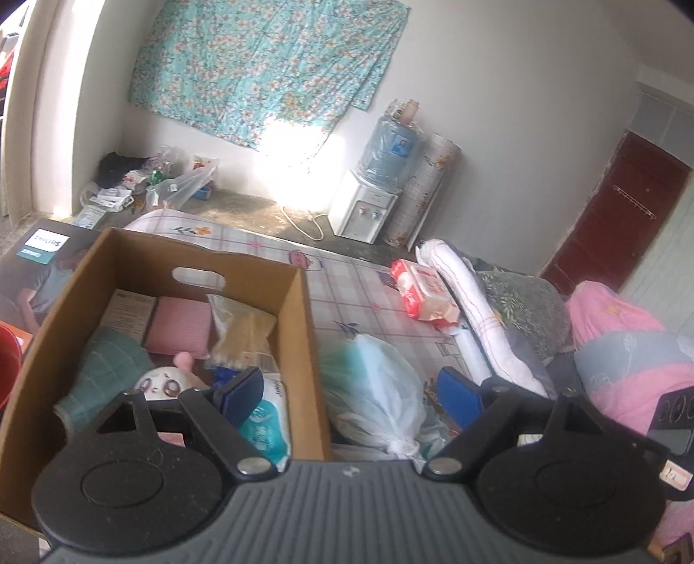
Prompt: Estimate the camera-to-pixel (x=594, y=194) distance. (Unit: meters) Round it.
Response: 2.3

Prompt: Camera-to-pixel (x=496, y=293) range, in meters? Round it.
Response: 0.7

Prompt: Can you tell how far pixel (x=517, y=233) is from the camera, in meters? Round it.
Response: 2.4

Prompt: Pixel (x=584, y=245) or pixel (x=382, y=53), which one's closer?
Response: pixel (x=382, y=53)

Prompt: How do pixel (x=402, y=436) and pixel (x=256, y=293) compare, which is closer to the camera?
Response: pixel (x=402, y=436)

